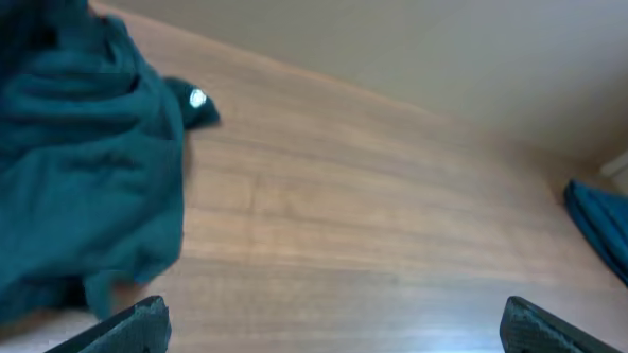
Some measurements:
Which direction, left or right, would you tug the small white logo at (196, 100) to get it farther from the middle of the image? left
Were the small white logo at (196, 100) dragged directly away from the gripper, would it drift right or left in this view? left
